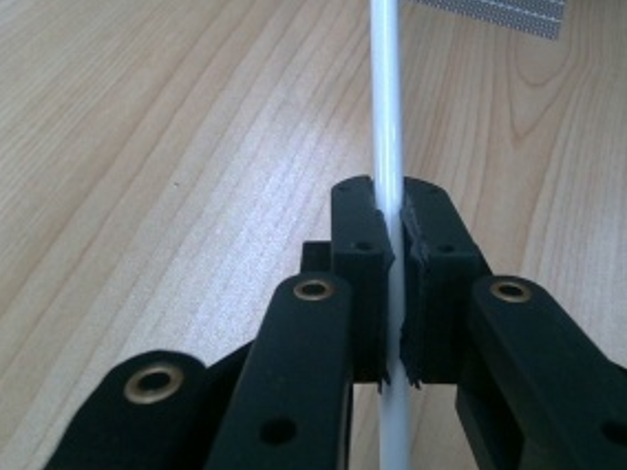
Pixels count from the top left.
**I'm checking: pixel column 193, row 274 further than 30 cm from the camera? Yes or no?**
No.

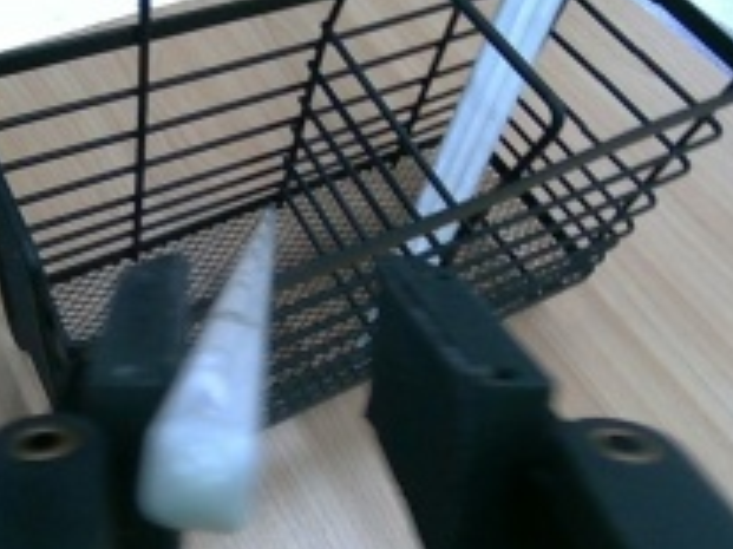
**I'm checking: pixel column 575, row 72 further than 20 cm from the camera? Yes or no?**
Yes.

